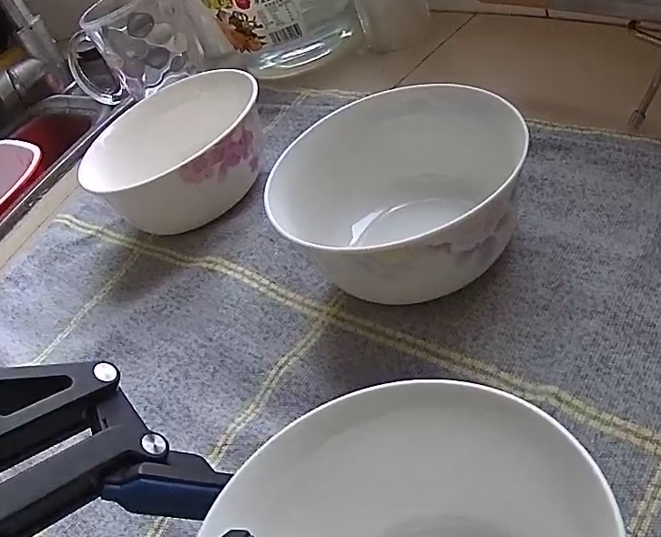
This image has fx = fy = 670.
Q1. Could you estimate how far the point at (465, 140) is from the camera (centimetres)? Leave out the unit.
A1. 29.6

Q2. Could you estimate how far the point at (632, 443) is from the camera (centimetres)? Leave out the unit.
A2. 20.1

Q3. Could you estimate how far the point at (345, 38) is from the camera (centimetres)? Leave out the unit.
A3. 48.6

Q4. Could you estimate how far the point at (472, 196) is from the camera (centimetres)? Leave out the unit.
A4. 30.2

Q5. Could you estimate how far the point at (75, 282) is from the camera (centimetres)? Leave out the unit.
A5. 39.3

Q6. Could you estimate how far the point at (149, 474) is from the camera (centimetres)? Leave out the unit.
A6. 17.1

